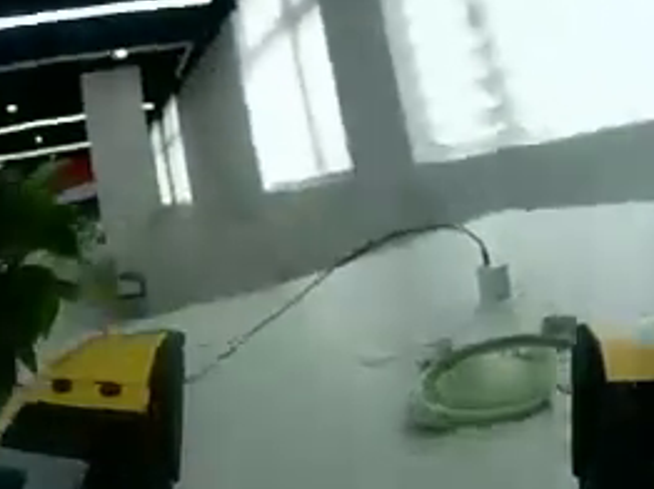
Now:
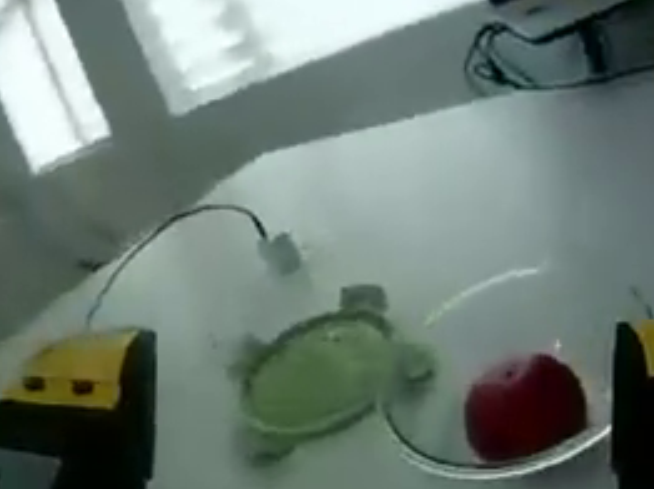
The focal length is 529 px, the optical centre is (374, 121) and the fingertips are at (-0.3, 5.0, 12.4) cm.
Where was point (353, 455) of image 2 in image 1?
[511, 443]
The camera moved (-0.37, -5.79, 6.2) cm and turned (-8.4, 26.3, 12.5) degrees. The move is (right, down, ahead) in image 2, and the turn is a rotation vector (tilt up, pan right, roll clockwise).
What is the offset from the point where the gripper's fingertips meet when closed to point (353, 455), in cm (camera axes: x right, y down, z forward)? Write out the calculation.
Same point in image 1: (511, 443)
Lens distortion: too large to triangulate
Depth ≈ 31.0 cm
Right of the camera ≈ -1.5 cm
Down from the camera ≈ 22.9 cm
Offset = (right, down, depth) − fingertips = (-1.5, 22.9, 31.0) − (-0.3, 5.0, 12.4) = (-1.2, 17.9, 18.6) cm
Would the fingertips close on that exact spot? no
